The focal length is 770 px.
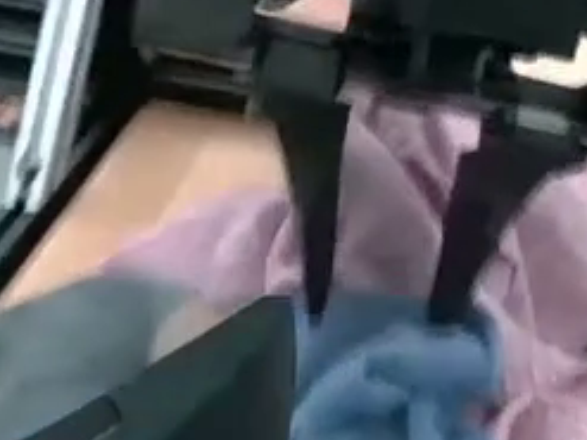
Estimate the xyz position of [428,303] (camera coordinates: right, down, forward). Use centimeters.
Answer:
(4.6, 2.8, 25.9)

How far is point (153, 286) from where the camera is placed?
288mm

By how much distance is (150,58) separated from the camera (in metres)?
0.471

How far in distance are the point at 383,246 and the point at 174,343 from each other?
7.9cm

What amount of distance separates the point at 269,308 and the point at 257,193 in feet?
0.696

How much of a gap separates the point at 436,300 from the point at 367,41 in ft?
0.287

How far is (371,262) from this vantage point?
27.9 centimetres

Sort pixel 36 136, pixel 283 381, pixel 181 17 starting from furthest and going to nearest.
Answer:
pixel 36 136 → pixel 181 17 → pixel 283 381

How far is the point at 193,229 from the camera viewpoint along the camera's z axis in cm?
30.5

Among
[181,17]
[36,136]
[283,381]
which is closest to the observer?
[283,381]

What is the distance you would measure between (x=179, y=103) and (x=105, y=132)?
0.163ft

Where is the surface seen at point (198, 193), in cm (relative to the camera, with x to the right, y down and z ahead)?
(-4.7, -1.4, 41.4)

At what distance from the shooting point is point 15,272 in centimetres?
37.4

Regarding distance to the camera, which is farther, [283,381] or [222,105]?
[222,105]

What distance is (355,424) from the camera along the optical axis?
0.237 m

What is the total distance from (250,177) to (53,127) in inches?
3.98

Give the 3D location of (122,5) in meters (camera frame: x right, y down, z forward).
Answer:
(-0.091, -0.117, 0.441)

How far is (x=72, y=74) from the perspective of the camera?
1.372 ft

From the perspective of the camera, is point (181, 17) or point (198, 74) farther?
point (198, 74)

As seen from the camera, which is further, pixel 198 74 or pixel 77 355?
pixel 198 74

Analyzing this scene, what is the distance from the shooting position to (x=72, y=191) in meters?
0.417

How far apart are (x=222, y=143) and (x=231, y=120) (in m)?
0.025

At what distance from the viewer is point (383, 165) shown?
0.283m
